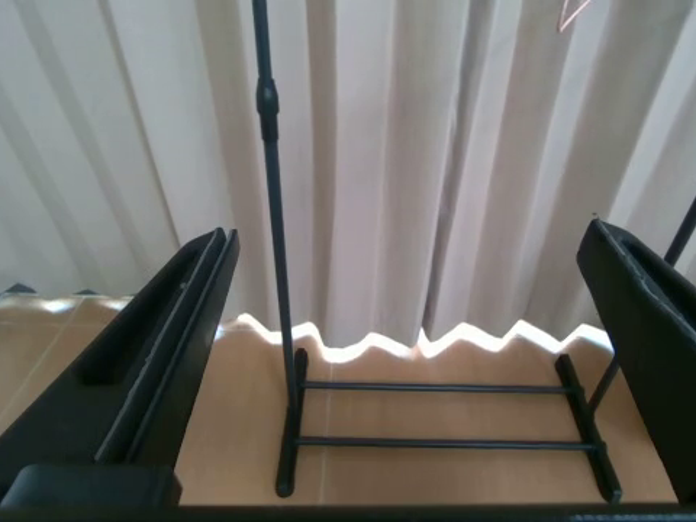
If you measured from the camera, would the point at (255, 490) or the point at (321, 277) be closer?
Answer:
the point at (255, 490)
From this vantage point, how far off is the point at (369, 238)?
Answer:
46.3 in
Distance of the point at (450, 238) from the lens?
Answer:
44.8 in
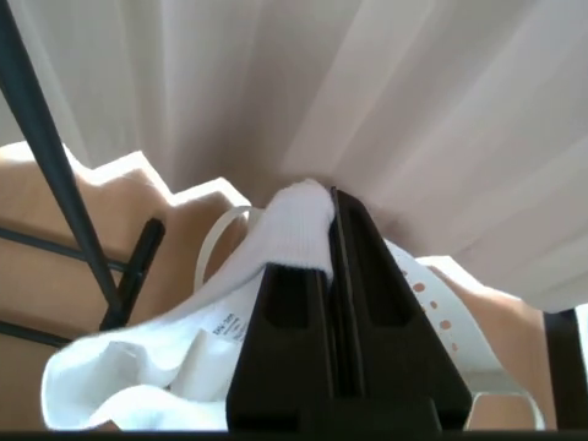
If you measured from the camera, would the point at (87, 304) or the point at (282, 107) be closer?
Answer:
the point at (282, 107)
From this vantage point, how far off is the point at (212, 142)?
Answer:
28.9 in
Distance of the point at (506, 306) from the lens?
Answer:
40.5 in
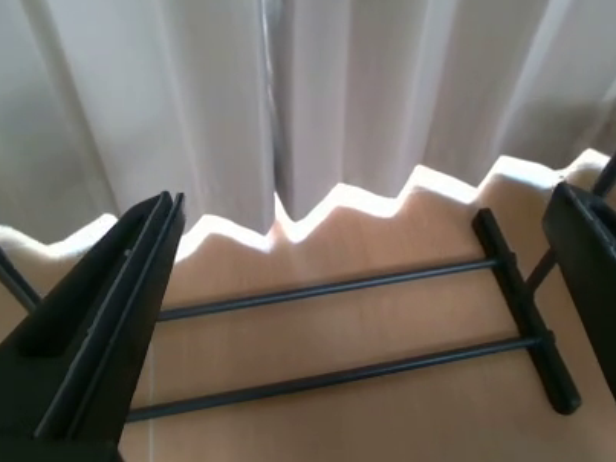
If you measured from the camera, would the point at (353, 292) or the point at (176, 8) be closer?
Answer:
the point at (176, 8)
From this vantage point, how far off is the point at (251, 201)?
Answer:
36.0 in
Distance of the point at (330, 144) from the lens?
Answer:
35.0 in
